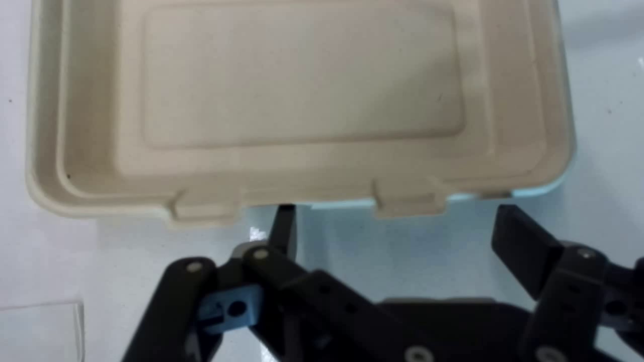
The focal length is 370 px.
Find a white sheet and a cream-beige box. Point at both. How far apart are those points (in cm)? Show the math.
White sheet: pixel (38, 332), depth: about 19.0 cm
Cream-beige box: pixel (302, 76), depth: about 20.9 cm
Difference across the image: about 19.2 cm
Depth difference = 20.9 - 19.0 = 1.9 cm
Straight-line distance = sqrt(difference across the image^2 + depth difference^2) = sqrt(19.2^2 + 1.9^2) = 19.3 cm
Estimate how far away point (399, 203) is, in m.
0.153
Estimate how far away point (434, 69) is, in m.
0.210
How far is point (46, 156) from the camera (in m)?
0.173
